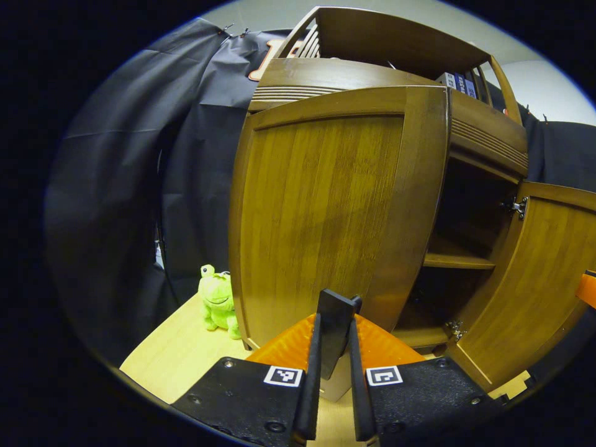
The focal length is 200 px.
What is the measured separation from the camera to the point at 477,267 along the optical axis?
0.256 m

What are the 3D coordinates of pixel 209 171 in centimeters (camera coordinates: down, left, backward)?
(-19.8, 30.9, -61.3)

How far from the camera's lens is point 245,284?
0.313 metres

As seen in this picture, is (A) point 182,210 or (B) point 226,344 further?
(A) point 182,210

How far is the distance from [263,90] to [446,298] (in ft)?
2.298

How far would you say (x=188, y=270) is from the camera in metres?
0.674

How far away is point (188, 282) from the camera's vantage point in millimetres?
684

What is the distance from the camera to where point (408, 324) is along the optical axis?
42.2 cm

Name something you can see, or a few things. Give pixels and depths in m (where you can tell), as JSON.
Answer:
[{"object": "green plush frog", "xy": [216, 298], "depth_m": 0.441}, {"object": "light wood floor", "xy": [174, 360]}]

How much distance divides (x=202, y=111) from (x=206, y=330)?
2.594ft

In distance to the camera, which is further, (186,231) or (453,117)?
(186,231)

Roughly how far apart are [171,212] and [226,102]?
46.3cm

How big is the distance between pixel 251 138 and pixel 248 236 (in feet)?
0.520

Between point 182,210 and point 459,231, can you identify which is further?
point 182,210

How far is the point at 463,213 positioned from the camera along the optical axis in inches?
15.40

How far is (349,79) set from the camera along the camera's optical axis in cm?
21.8

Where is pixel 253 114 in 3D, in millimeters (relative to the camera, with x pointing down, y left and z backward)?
(-176, 72, -244)

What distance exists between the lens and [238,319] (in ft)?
1.209
